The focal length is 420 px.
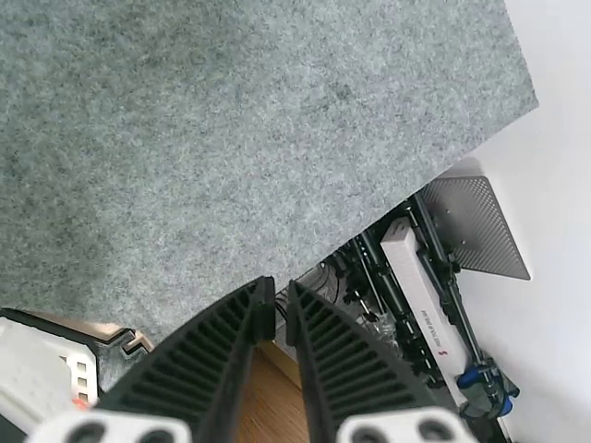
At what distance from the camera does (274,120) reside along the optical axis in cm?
29.4

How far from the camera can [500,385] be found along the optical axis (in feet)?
3.85

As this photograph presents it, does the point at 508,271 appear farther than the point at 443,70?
Yes

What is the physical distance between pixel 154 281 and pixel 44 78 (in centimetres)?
13.1

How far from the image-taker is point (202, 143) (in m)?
0.27

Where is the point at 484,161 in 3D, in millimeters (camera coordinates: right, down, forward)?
(372, -127, 864)

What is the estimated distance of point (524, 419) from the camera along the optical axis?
53.77 inches

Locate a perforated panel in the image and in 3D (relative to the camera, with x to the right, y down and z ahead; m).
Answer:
(476, 226), at (0.407, 0.010, 0.990)

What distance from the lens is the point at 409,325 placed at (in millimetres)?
1201

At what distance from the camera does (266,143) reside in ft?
0.96

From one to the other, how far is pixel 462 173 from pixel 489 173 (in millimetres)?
70

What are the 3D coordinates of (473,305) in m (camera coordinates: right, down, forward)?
(0.484, 0.240, 1.197)

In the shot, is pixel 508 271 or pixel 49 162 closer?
pixel 49 162

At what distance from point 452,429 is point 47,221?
0.783 ft

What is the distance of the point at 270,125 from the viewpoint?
29.3 cm

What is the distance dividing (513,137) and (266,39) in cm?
64.6

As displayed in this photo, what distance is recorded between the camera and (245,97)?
11.11 inches
